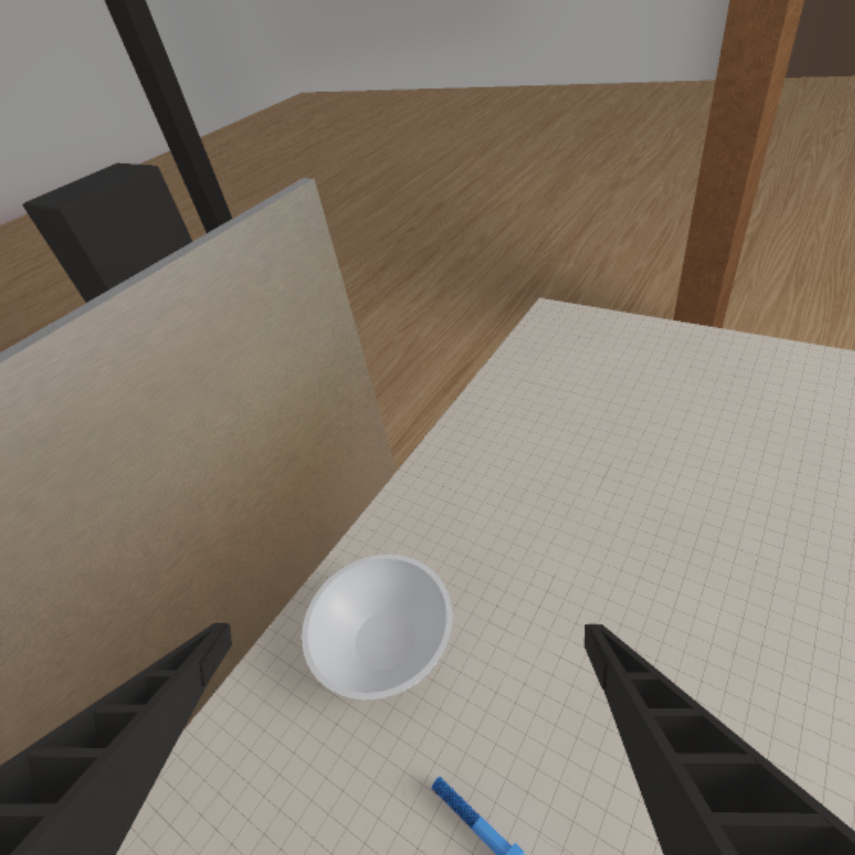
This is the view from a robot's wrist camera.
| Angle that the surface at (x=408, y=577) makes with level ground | 51° |
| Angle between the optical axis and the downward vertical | 48° |
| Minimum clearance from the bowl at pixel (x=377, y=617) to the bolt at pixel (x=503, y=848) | 46 mm |
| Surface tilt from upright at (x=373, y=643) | 90° |
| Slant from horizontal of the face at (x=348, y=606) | 42° |
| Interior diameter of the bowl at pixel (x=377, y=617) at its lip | 90 mm |
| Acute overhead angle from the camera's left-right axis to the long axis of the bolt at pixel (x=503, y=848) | 42° |
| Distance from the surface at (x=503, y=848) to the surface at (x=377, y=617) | 151 mm |
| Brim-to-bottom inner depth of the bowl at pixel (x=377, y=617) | 27 mm |
